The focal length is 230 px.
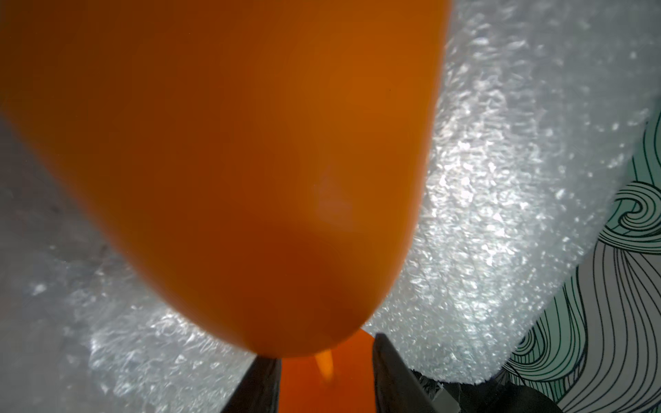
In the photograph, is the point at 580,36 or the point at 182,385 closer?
the point at 580,36

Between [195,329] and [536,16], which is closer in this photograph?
[536,16]

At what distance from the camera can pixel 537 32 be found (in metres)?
0.084

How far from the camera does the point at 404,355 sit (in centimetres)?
19.8

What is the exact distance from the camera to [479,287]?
0.480 feet

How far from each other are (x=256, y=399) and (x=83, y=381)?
9.2cm

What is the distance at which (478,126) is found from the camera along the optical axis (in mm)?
100

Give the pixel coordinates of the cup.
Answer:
(250, 161)

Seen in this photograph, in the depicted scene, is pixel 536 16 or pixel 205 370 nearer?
pixel 536 16

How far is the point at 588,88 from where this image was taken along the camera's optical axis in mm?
93

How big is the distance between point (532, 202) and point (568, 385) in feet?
2.121

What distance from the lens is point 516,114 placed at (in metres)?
0.096

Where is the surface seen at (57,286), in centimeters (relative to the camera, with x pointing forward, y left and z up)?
(8.2, 9.5, -2.5)

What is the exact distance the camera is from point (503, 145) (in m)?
0.102

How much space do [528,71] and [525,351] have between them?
704 mm

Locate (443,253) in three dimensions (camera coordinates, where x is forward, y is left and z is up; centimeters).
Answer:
(13.5, -6.8, -2.4)

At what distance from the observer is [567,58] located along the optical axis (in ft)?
0.289

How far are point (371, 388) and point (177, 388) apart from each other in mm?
102
